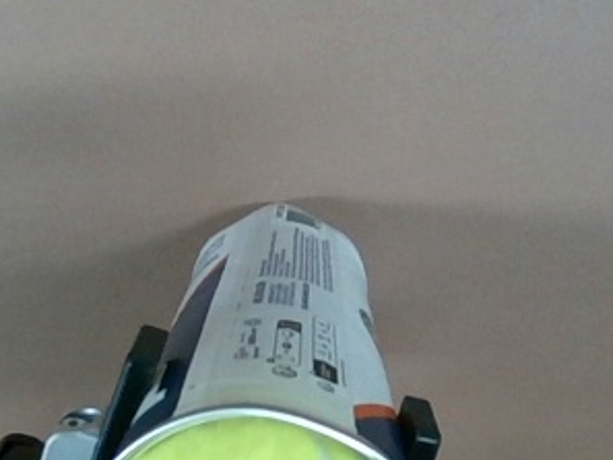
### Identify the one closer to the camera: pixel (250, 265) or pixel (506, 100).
Pixel (250, 265).

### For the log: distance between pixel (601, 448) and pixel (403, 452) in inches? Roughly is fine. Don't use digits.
Nine inches.

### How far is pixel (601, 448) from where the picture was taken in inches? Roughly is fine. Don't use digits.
Fifteen inches.

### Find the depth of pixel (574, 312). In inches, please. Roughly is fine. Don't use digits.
Fourteen inches.

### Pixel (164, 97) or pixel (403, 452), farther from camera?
Pixel (164, 97).

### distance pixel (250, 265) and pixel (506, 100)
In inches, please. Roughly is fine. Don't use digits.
Six inches.

